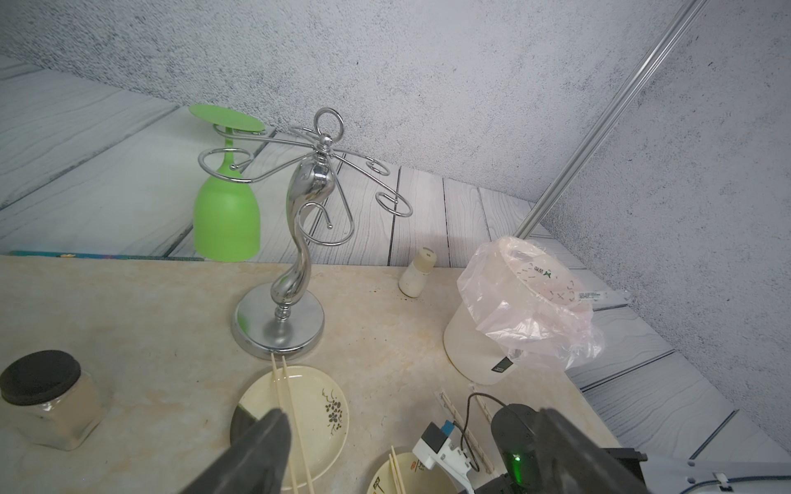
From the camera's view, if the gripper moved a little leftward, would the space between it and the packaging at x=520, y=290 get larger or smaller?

larger

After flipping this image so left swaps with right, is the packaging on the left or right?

left

